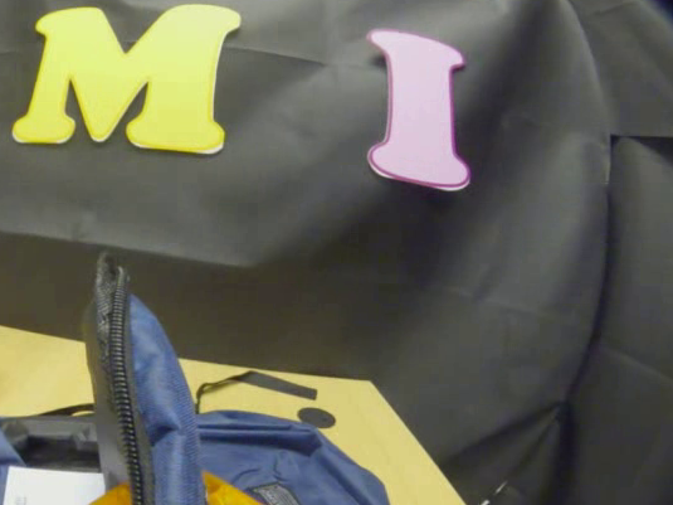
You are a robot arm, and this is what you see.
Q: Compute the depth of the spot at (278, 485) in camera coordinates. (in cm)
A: 32.6 cm
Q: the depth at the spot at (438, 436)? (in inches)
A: 27.0 in
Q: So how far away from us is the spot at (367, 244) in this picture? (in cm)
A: 62.6 cm
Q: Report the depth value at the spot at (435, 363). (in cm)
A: 67.6 cm
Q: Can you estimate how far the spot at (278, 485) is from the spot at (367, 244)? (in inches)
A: 15.8 in
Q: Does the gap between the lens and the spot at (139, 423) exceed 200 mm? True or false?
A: false
